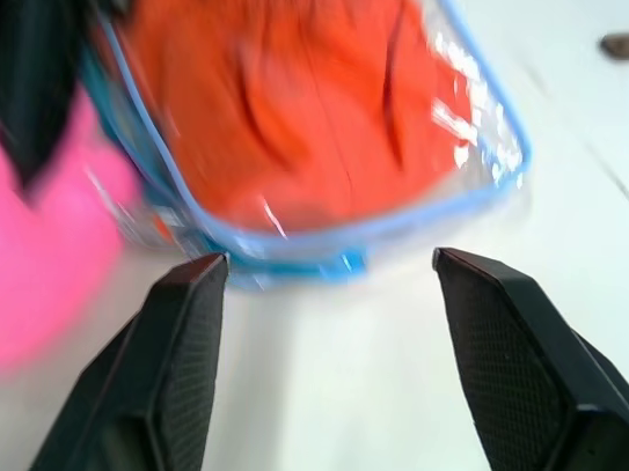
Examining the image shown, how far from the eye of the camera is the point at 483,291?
0.258ft

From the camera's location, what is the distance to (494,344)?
7.4 centimetres

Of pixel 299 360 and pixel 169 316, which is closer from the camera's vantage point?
pixel 169 316

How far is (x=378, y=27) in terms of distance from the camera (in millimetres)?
230

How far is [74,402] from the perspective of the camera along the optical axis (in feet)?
0.195

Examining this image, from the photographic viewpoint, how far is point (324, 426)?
0.601 feet

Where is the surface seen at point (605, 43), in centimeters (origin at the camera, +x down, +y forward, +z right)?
(-16.0, 37.2, 24.1)

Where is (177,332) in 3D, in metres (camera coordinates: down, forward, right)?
(0.014, 0.065, -0.020)

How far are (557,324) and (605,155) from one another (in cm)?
30.5

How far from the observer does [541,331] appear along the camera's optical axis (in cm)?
6.5

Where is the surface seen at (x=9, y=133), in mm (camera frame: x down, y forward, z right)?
(-28, 125, -85)

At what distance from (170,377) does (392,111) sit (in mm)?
182

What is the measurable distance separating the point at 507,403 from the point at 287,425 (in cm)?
13.0

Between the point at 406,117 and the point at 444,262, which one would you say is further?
the point at 406,117

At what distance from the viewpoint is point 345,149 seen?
203 mm

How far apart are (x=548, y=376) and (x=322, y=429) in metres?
0.139

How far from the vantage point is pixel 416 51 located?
0.234 metres

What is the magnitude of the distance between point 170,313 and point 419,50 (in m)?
0.213

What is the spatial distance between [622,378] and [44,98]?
154mm

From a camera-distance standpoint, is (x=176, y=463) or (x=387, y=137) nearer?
(x=176, y=463)

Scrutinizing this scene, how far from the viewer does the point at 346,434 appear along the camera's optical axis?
0.597 feet

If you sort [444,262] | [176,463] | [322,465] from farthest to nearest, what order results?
[322,465] > [444,262] > [176,463]

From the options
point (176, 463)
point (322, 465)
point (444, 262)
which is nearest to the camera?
point (176, 463)
